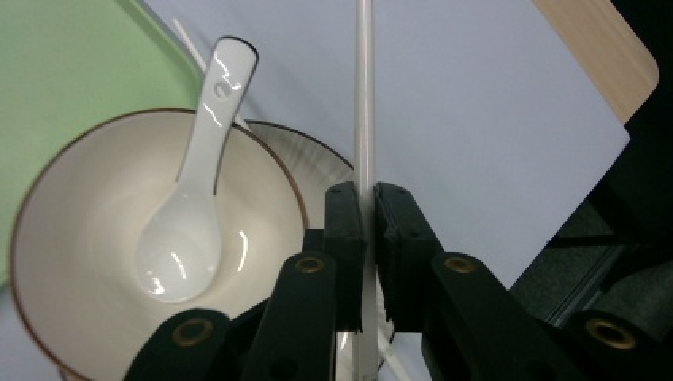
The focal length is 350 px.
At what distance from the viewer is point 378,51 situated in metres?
0.24

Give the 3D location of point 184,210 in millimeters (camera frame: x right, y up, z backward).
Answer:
(-73, -9, -168)

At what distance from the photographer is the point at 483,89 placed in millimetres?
252

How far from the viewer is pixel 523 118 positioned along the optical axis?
25.6 cm

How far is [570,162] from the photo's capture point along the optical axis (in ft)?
0.86

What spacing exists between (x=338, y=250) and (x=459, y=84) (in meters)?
0.21

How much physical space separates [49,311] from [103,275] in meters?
0.03

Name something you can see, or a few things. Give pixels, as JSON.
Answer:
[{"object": "chopstick", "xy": [364, 96]}]

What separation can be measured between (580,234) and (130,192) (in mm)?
1124

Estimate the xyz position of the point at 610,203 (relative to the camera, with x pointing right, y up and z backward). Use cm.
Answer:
(46.1, -2.1, -57.2)

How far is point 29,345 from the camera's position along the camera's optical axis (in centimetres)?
18.5

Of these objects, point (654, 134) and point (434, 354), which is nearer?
point (434, 354)

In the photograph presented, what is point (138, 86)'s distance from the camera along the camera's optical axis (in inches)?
8.03

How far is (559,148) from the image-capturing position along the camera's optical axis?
260 millimetres

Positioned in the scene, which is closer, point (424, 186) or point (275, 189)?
point (275, 189)

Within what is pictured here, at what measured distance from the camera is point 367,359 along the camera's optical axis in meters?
0.09

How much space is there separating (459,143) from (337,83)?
0.315 feet

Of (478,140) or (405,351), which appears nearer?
(405,351)
